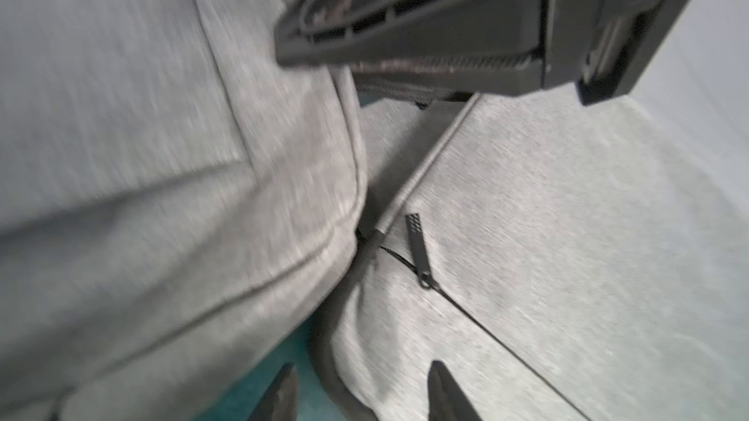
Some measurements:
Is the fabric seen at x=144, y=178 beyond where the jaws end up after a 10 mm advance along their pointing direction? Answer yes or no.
Yes
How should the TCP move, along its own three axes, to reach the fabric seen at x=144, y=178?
6.3 cm left, 5.5 cm up, 2.2 cm forward
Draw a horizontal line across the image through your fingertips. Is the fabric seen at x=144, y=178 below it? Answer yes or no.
No
